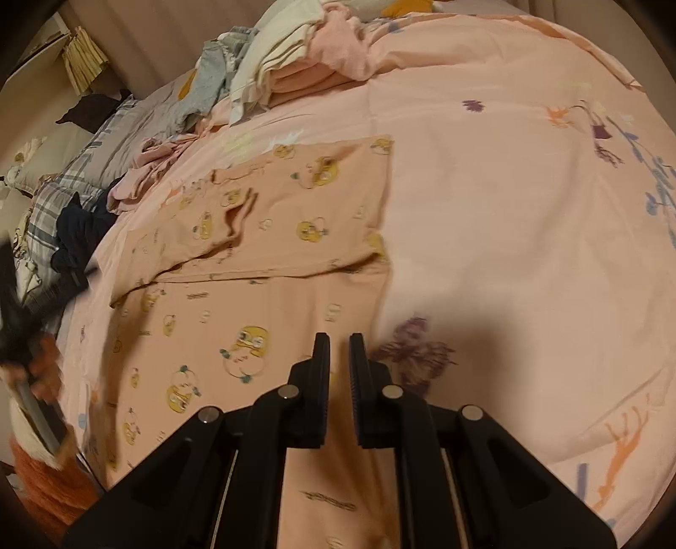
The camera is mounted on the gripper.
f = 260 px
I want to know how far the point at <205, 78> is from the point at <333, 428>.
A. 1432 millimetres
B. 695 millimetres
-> B
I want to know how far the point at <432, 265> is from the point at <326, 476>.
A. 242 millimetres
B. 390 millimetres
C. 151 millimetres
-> C
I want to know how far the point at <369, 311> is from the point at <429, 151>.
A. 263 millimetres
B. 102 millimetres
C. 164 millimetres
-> C
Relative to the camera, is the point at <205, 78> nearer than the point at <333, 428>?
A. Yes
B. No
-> B
